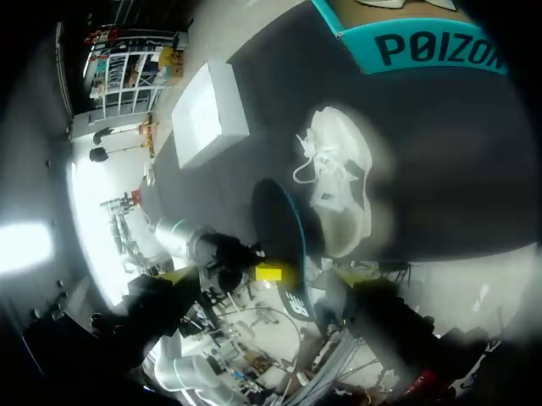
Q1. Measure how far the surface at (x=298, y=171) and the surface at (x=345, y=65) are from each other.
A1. ~11.2 inches

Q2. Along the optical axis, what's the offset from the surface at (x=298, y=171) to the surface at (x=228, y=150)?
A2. Around 6.6 inches, I think.

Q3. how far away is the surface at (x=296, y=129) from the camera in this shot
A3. Looks like 15.8 inches.

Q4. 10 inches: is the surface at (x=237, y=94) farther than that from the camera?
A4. Yes

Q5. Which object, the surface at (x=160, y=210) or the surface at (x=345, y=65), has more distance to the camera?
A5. The surface at (x=160, y=210) is the more distant one.

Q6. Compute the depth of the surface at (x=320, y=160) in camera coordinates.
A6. It's 11.7 inches away.

